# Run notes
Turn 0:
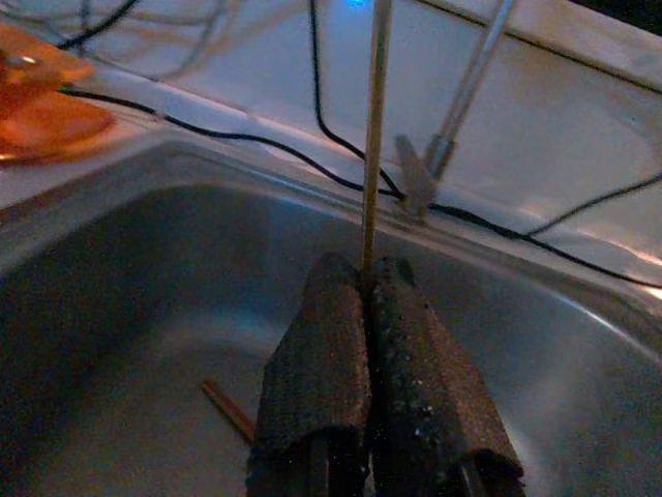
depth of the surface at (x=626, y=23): 15.9 inches
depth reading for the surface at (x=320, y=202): 15.9 inches
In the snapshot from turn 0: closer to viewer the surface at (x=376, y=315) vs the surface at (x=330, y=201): The surface at (x=376, y=315)
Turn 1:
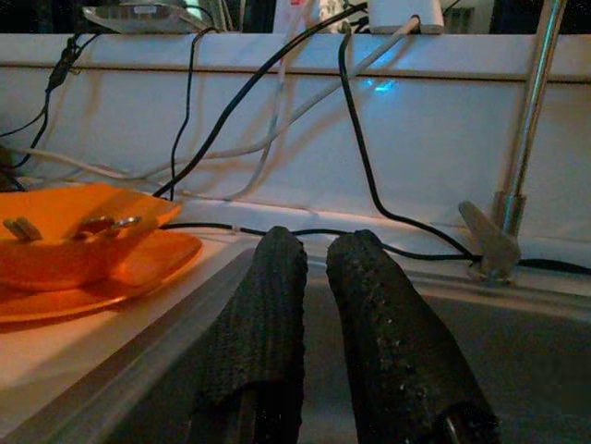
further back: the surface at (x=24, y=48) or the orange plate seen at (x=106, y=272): The surface at (x=24, y=48)
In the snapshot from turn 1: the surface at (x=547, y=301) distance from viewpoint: 13.2 inches
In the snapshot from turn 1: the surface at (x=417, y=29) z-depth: 14.0 inches
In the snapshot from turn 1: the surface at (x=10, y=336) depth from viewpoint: 9.5 inches
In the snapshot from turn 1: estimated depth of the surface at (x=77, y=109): 20.0 inches
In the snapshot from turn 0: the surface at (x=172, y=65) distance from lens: 17.6 inches
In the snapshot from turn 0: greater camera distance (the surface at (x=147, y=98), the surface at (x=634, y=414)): The surface at (x=147, y=98)
